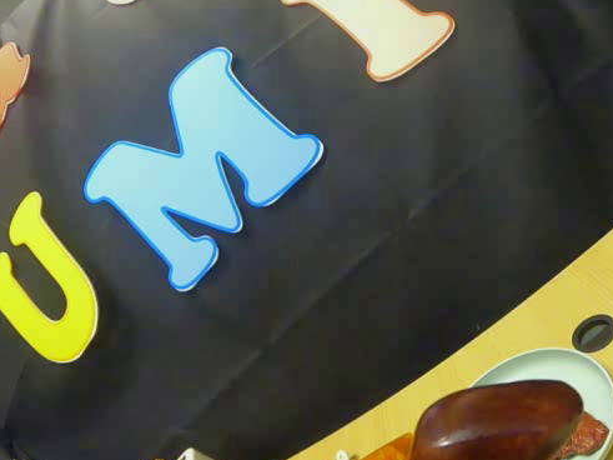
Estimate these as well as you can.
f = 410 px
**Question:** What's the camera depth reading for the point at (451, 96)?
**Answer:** around 54.5cm

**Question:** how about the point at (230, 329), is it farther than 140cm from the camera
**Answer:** no

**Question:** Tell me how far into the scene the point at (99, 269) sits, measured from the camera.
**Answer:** around 67.6cm

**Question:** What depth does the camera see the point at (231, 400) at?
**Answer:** around 68.2cm

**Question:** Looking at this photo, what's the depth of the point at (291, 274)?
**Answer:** around 62.9cm

